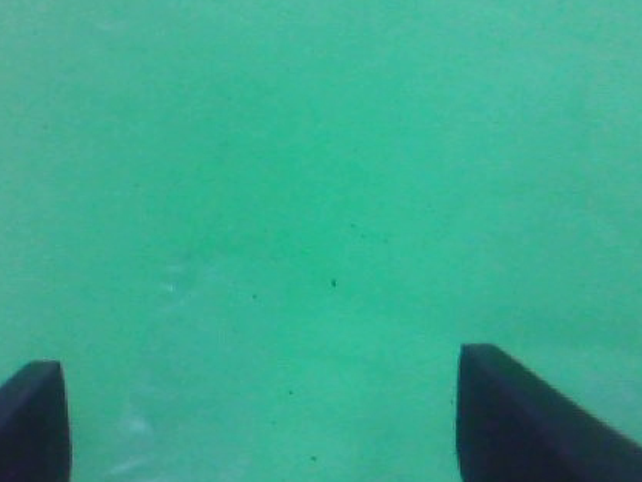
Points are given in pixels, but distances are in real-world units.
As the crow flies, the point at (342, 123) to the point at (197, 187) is 8.1 centimetres.
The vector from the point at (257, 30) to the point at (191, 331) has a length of 16.7 centimetres.
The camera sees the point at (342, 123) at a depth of 39.3 centimetres.
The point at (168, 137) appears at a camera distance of 38.2 centimetres.
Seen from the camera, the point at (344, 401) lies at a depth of 34.6 centimetres.
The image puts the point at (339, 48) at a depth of 40.8 centimetres.
